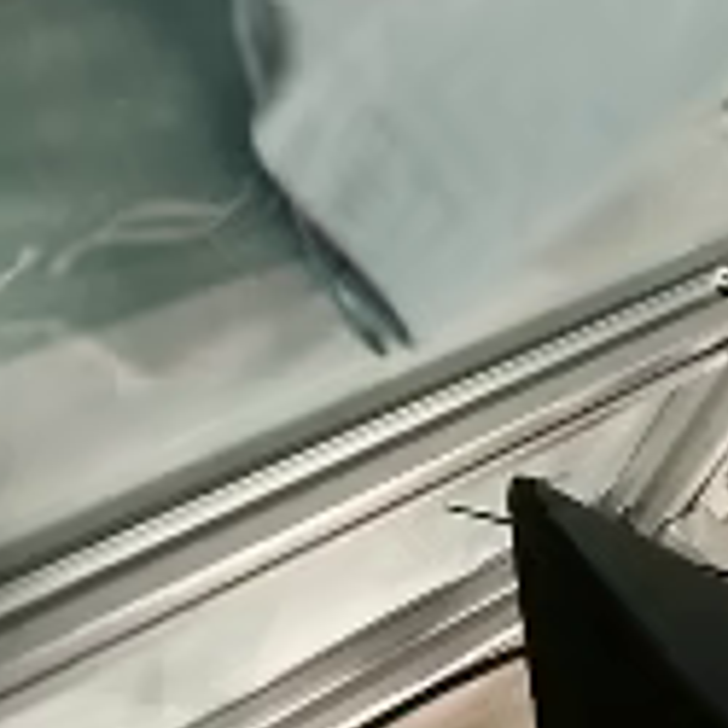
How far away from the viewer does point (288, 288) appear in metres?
0.253

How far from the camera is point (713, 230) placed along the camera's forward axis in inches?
14.00

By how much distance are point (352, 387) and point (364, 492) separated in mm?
49

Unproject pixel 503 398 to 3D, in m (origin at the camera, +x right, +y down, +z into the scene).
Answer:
(0.035, 0.009, 0.352)

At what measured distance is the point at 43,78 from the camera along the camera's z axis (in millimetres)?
176

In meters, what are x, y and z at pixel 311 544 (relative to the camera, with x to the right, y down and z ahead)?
(-0.013, 0.044, 0.345)

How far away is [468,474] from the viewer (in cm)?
37.6

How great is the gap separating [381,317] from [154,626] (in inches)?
3.87

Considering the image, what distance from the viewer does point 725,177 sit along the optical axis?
0.335 metres

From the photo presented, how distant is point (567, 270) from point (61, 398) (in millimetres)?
133

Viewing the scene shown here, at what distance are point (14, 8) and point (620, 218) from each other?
0.181 metres

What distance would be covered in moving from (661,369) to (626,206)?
102 mm

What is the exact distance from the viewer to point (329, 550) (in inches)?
14.03

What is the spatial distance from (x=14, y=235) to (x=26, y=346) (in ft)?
0.088

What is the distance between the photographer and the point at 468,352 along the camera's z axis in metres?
0.321

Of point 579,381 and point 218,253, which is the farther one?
point 579,381

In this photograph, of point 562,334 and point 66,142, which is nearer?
point 66,142

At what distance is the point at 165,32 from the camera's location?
0.182m

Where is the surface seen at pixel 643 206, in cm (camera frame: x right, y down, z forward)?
(6.3, -3.5, 31.9)

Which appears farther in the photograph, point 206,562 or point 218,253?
point 206,562

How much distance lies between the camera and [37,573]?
277mm
